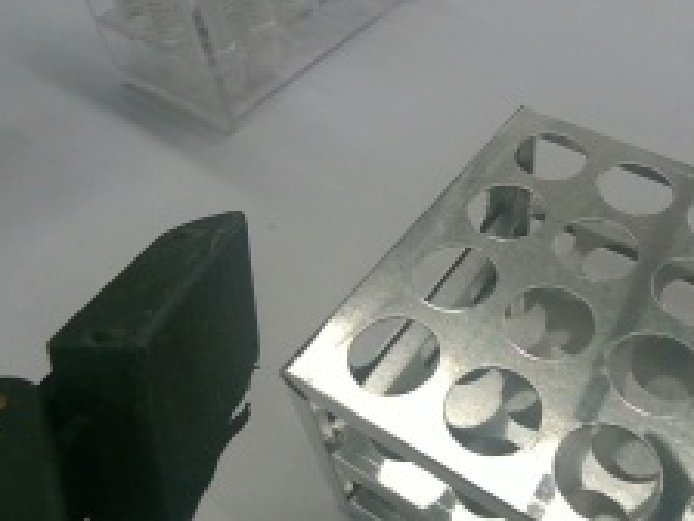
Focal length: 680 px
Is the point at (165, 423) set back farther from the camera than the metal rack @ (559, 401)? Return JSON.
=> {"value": false}
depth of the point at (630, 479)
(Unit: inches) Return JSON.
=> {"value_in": 4.5}
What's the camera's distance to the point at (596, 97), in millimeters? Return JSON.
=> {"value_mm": 296}
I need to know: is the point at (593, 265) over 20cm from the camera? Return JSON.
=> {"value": false}
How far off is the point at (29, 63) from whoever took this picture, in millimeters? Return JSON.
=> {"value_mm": 369}
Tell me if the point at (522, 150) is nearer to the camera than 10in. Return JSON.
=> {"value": true}
